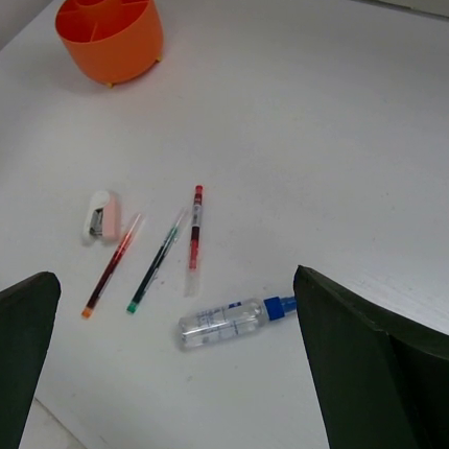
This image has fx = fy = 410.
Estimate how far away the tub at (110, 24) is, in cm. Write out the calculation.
Actual size ≈ 14.0 cm
Edge pixels: (67, 52), (155, 8)
Size in the image = √((155 − 67)² + (52 − 8)²) = 98 px
Depth = focal length × actual size / size in the image = 410 × 14.0 / 98 = 58.6 cm
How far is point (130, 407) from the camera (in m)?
0.420
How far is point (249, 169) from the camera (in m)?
0.519
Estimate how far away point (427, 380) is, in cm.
6.6
